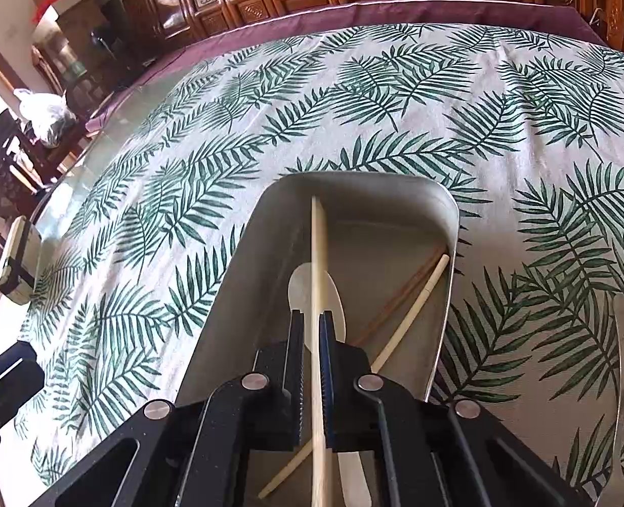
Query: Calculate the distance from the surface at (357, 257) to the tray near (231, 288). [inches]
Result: 3.4
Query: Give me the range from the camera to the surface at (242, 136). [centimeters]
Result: 33.9
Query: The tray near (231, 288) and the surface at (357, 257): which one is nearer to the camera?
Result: tray near (231, 288)
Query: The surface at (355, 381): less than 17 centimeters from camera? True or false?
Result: True.
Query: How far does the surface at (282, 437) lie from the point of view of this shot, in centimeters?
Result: 6.8
